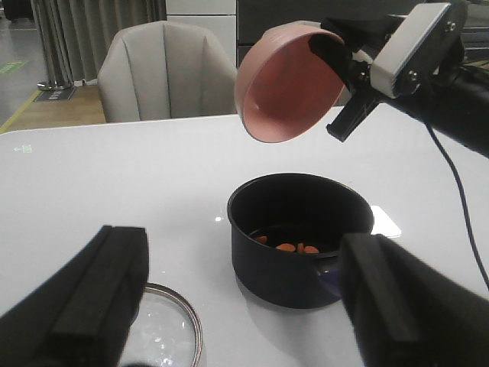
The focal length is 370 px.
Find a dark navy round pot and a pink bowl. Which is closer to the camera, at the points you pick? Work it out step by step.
Dark navy round pot: pixel (293, 208), depth: about 53.8 cm
Pink bowl: pixel (287, 88), depth: about 43.9 cm
Compare the depths: 43.9 < 53.8
Closer: pink bowl
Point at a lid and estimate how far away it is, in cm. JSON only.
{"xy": [165, 332], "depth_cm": 39.7}
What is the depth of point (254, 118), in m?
0.421
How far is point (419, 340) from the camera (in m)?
0.074
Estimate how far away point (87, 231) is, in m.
0.550
